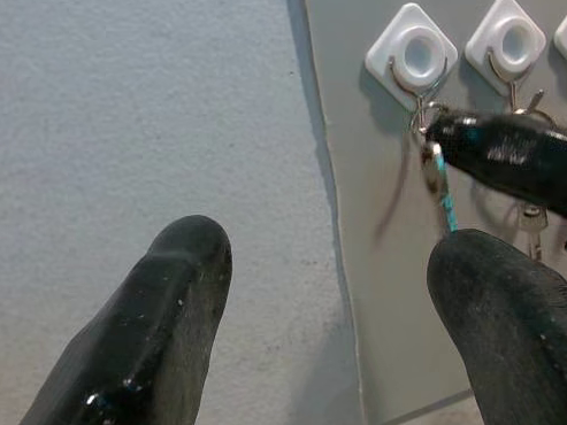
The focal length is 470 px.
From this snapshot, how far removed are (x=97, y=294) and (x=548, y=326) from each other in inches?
7.66

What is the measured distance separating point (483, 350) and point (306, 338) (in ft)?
0.588

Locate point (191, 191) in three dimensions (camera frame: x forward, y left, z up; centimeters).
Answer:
(21.9, 4.2, 1.0)

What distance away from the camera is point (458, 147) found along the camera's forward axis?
177mm

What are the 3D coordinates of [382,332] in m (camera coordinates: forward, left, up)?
(0.263, -0.056, -0.068)

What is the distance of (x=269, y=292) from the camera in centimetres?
24.1

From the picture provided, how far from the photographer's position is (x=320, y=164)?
0.771ft

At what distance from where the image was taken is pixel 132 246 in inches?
8.50

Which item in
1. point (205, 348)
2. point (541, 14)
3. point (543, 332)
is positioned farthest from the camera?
point (541, 14)

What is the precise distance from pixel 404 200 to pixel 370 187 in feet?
0.071

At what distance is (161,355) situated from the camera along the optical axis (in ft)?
0.203

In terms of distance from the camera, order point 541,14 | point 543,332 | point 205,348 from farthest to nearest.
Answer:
point 541,14
point 205,348
point 543,332

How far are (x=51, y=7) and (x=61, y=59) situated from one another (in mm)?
20

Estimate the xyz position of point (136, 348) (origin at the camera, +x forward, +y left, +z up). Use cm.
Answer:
(6.1, 1.9, -1.7)

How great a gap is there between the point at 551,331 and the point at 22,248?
203mm

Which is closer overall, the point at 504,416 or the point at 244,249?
the point at 504,416

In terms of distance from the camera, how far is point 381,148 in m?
0.240

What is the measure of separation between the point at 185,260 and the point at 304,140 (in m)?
0.159

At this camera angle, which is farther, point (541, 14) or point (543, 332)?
point (541, 14)

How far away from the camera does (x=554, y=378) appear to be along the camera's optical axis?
59 mm

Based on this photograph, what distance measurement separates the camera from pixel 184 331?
70 millimetres

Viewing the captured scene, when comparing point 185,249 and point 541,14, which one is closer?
point 185,249

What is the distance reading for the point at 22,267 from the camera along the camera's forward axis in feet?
0.668
